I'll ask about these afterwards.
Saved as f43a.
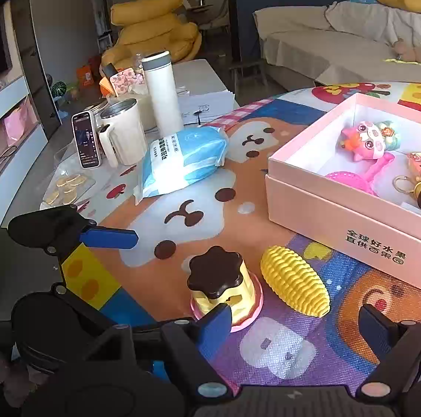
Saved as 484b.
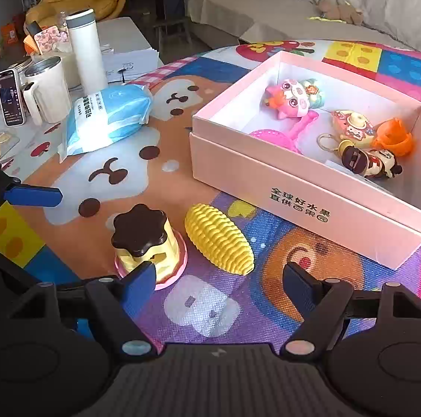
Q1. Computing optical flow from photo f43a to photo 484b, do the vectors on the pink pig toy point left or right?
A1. left

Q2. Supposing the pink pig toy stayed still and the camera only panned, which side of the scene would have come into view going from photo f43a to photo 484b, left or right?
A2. right

